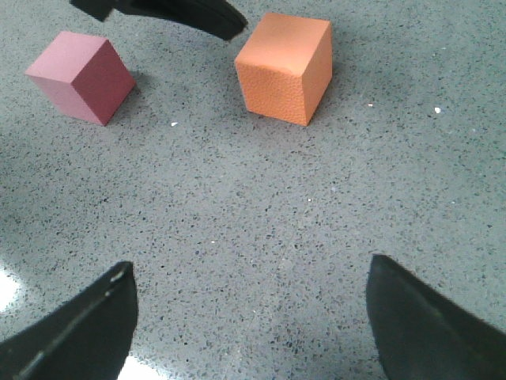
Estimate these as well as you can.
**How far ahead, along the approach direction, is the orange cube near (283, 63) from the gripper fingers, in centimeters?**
21.7 cm

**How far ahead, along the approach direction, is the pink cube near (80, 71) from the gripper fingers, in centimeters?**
25.8 cm

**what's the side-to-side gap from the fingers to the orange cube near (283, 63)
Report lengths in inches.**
Right by 0.8 in

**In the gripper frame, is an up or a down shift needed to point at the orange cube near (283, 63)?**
Up

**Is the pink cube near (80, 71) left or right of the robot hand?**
Left

